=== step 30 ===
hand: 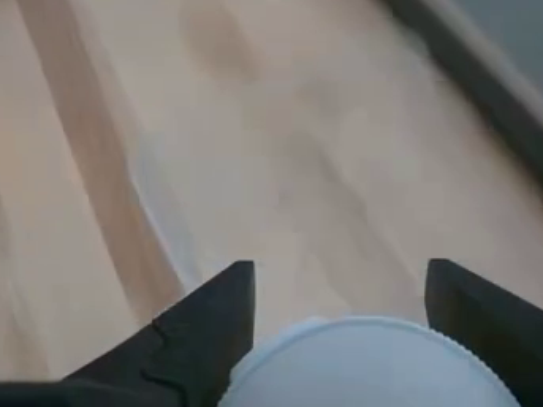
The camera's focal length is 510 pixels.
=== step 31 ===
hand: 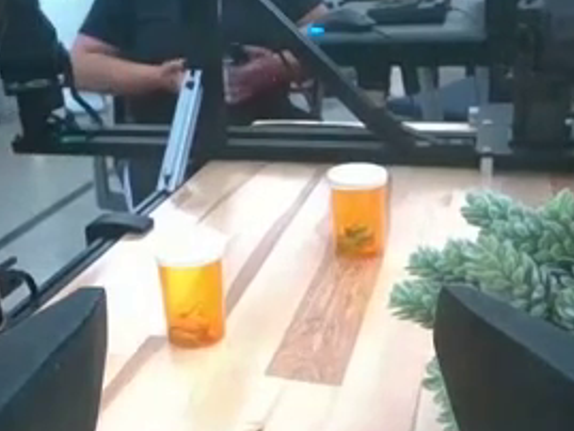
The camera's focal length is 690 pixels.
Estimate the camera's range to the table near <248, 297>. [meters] Roughly 0.513 m
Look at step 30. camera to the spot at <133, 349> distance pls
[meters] Roughly 0.068 m
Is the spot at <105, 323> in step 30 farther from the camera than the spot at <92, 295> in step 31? Yes
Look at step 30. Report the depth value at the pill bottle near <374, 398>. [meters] Roughly 0.067 m
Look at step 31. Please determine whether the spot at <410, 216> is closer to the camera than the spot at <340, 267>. No
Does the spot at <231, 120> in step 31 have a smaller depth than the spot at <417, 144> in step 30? No
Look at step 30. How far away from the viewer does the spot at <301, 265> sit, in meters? Roughly 0.266 m
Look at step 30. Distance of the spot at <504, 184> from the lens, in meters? Roughly 0.285 m
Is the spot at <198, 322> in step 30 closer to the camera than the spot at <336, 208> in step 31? Yes
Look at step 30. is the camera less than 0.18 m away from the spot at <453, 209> No
